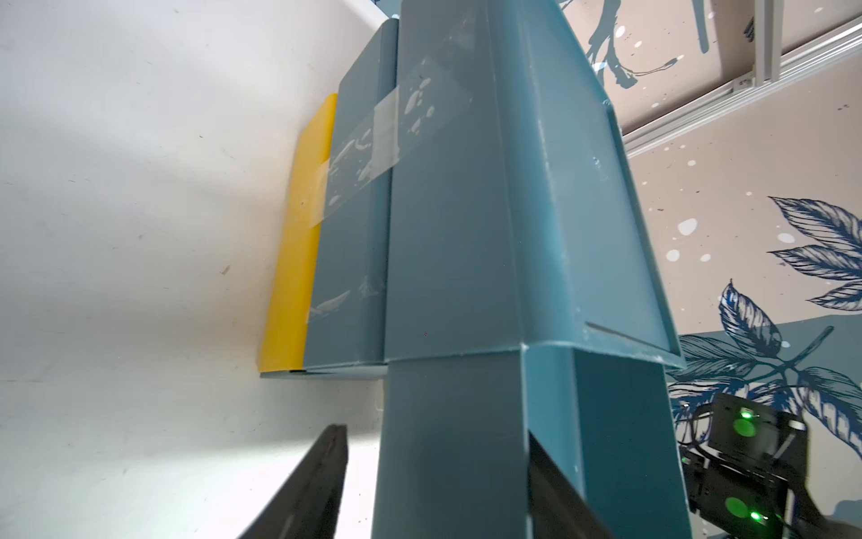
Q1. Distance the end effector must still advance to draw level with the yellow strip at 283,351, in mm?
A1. 87 millimeters along the approach axis.

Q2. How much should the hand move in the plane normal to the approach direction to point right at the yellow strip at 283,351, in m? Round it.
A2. Move 0.09 meters left and 0.05 meters down.

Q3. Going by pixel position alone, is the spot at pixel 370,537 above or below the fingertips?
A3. The spot at pixel 370,537 appears below the fingertips in the image.

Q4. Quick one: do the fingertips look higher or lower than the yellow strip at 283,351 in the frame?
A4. The fingertips are lower in the frame.

